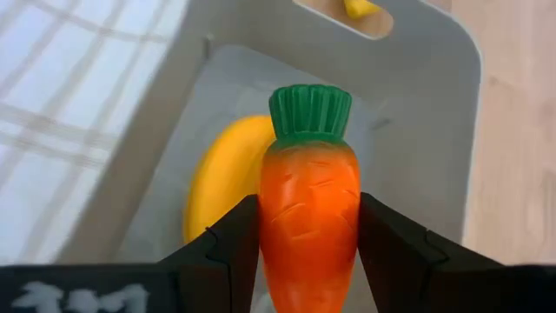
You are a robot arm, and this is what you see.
- Kindly provide the distance between the orange carrot seen at (309, 209) and the banana seen at (217, 174). Report lengths in inches. Number only.
= 2.5
- camera to the orange carrot seen at (309, 209) distance pls
Report lengths in inches. Number only.
= 3.2
- Depth of the banana seen at (217, 174) from the viewer? Report lengths in inches. Number only.
= 5.2
- Length of the straight line joining pixel (373, 112) and pixel (232, 288)? Report lengths in inches. Number only.
= 6.5
- Depth reading at pixel (232, 288)? Report lengths in inches. Number only.
= 2.4
- Guess how far pixel (206, 220) is from the lens. Report lengths in inches. Number only.
= 4.9
- Find the distance between pixel (258, 207) and the camera. Report lengths in inches. Number only.
= 3.6
- Could you estimate how far pixel (373, 112) is from the camera? Report lengths in inches. Number only.
= 7.6
